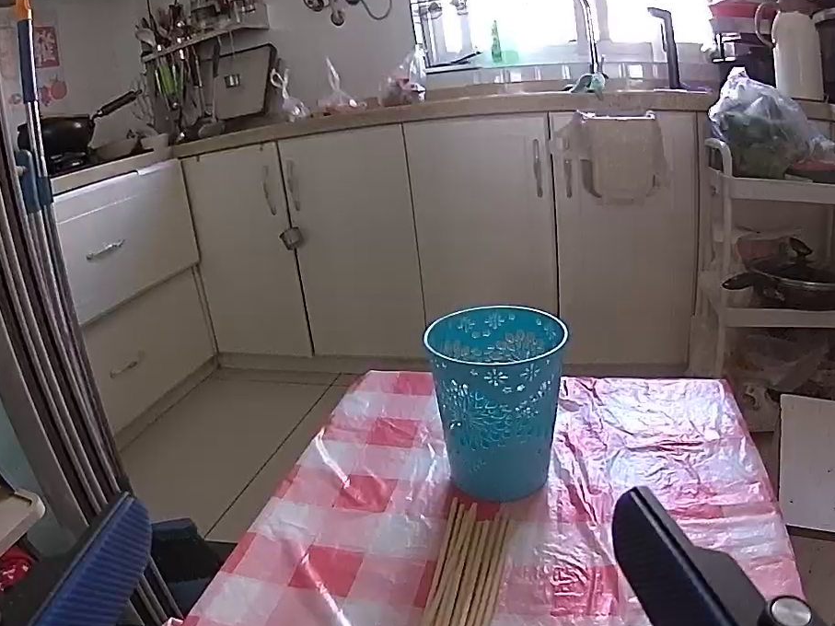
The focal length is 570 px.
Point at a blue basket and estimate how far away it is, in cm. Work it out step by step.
Pixel: (470, 343)
Edge pixels: (496, 306), (496, 500)
Apparent span = 500 - 306 = 194 px
Physical span ~ 19.6 cm
Distance from the camera = focal length * physical span / apparent span = 570 * 19.6 / 194 = 57.6 cm
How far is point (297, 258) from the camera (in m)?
1.640
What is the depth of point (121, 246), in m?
1.403
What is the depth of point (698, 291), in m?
1.285
